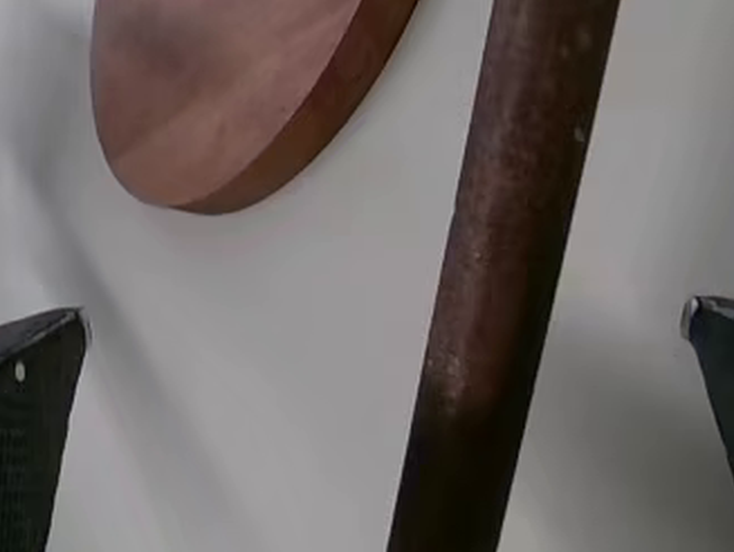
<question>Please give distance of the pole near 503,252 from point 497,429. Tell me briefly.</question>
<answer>Around 0.6 inches.</answer>
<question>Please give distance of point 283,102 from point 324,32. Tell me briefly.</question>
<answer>Around 0.6 inches.</answer>
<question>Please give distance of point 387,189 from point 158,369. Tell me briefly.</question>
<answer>Around 3.0 inches.</answer>
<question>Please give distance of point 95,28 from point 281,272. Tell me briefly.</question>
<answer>Around 4.5 inches.</answer>
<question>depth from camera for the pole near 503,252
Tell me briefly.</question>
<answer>Roughly 3.1 inches from the viewpoint.</answer>
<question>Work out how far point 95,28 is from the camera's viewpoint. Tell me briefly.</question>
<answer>9.4 inches, roughly.</answer>
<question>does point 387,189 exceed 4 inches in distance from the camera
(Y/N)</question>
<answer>Y</answer>
